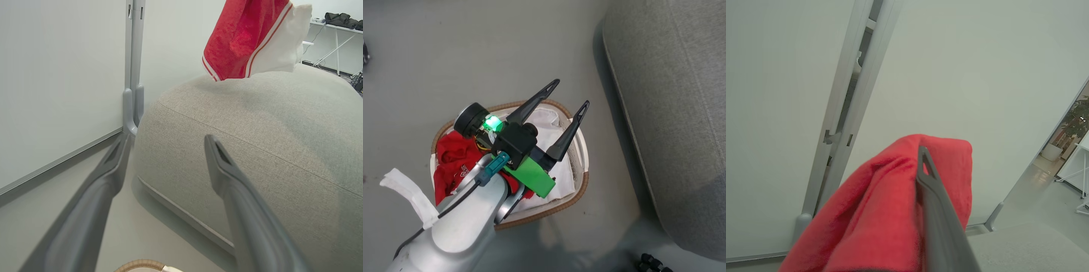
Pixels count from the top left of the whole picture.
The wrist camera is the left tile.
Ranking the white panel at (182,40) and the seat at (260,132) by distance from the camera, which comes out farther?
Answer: the white panel
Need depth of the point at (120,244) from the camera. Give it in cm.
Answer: 45 centimeters
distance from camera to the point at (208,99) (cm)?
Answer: 40 centimeters
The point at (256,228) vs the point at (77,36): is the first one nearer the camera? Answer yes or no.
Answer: yes
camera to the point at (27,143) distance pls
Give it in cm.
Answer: 42 centimeters
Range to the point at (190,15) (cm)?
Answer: 79 centimeters
